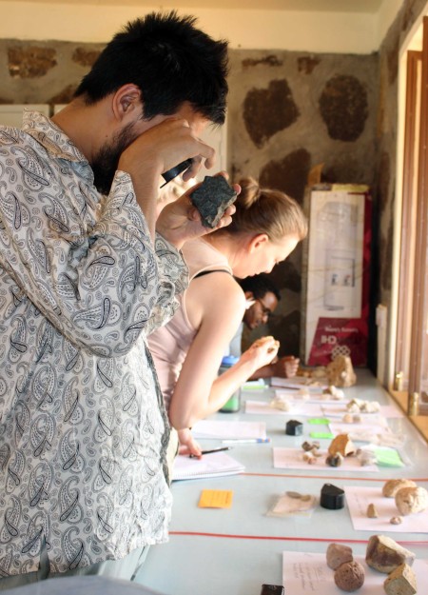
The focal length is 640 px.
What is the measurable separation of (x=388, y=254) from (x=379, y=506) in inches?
63.3

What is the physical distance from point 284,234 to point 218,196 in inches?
22.6

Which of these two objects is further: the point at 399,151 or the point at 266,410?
the point at 399,151

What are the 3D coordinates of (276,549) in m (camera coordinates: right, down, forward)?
(0.12, 0.50, 1.26)

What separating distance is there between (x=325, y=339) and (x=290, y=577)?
2.05m

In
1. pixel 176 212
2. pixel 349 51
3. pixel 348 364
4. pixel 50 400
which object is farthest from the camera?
pixel 349 51

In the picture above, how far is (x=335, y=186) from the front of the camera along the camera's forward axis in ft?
10.0

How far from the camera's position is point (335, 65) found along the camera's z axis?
330 centimetres

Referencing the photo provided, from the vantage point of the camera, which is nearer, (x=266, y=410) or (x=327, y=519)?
(x=327, y=519)

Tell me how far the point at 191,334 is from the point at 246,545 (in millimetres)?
505

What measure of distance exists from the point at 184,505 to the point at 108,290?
84 centimetres

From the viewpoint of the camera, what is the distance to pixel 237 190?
127 centimetres

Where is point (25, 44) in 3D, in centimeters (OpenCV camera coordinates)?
(-99, -132, 335)

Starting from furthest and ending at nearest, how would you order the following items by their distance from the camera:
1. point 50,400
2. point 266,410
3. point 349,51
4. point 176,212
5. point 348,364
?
point 349,51
point 348,364
point 266,410
point 176,212
point 50,400

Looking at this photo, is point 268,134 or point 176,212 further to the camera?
point 268,134

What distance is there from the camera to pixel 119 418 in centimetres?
92

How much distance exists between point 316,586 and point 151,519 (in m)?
0.34

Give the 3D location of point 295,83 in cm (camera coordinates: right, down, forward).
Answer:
(42, -111, 332)

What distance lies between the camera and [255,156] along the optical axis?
3.38 m

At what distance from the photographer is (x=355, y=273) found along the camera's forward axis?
10.2 feet

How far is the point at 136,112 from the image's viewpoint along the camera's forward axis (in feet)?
3.12

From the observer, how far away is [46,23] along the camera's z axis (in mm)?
3334

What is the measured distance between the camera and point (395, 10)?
2832 millimetres
